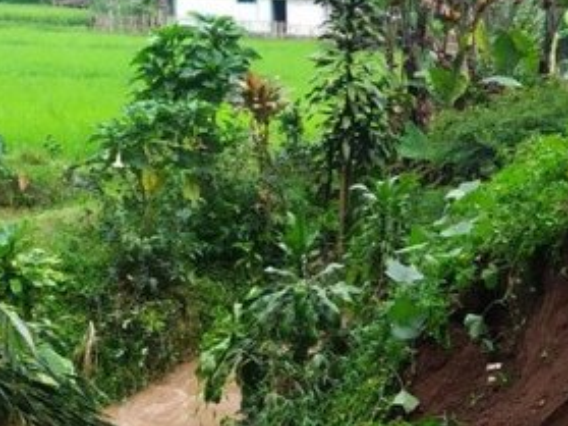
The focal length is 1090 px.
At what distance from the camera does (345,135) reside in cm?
786

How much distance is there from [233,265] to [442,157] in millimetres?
2375

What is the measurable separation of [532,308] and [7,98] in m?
12.0

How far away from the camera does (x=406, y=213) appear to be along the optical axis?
682 cm

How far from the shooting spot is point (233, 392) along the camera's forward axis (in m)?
7.99

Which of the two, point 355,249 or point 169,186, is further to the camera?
point 169,186

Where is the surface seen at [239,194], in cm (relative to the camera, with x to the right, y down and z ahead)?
(-39, -16, 963)

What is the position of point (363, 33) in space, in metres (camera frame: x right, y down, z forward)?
(0.58, -1.30, 7.89)

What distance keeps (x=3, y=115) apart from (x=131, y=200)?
5.47m

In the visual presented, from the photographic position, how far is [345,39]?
25.4 feet

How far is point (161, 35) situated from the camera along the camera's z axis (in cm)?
1037

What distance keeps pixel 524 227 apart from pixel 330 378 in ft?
4.10

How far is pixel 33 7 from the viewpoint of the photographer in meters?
31.9

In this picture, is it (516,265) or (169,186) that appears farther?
(169,186)

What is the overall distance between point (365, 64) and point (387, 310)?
10.6ft

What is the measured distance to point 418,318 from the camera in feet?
15.8

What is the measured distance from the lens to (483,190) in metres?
5.87

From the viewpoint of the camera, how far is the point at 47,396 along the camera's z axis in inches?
157

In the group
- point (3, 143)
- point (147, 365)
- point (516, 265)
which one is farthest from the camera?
point (3, 143)

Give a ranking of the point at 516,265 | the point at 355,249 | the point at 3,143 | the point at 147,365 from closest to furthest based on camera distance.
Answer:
the point at 516,265
the point at 355,249
the point at 147,365
the point at 3,143

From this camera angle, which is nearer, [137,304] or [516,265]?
[516,265]

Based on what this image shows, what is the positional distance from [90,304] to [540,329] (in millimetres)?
4924

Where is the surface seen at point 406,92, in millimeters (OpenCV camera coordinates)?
(1078, -1062, 9551)
